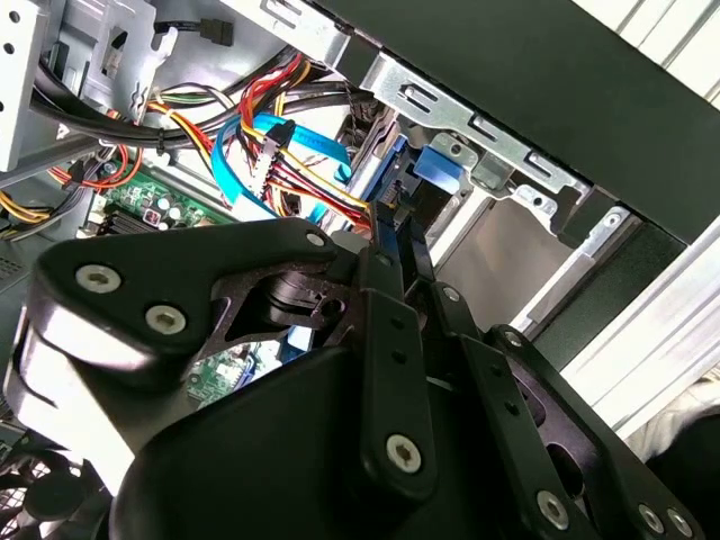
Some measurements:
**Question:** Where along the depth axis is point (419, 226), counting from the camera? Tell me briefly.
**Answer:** Somewhere near 15.4 centimeters.

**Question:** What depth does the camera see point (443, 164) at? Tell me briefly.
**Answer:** Roughly 15.3 centimeters from the viewpoint.

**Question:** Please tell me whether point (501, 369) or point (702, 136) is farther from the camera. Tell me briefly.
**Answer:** Point (702, 136), I'd say.

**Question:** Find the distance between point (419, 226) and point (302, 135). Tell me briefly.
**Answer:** 7.5 centimeters or so.

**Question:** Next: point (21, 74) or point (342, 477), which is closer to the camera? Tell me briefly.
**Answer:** Point (342, 477) is in front.

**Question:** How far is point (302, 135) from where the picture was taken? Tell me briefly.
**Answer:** 19.4 centimeters from the camera.

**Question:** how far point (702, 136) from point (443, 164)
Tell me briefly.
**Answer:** roughly 7.7 centimeters

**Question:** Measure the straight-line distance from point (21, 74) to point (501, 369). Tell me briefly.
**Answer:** Looks like 17.0 centimeters.

